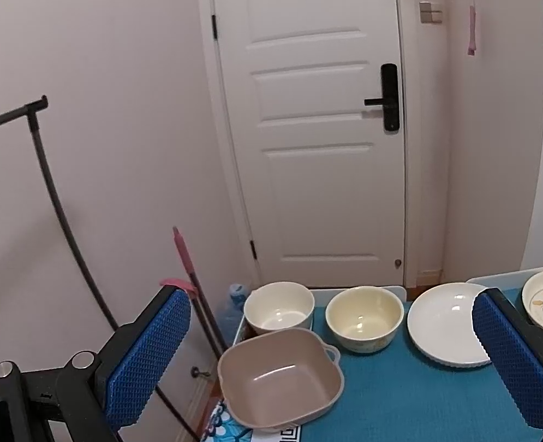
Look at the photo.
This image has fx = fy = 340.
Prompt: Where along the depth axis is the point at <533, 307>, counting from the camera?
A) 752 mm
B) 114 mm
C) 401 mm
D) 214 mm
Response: C

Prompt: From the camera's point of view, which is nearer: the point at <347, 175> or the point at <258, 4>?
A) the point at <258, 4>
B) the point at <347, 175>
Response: A

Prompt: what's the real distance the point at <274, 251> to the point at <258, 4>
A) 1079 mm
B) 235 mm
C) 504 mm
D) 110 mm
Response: A

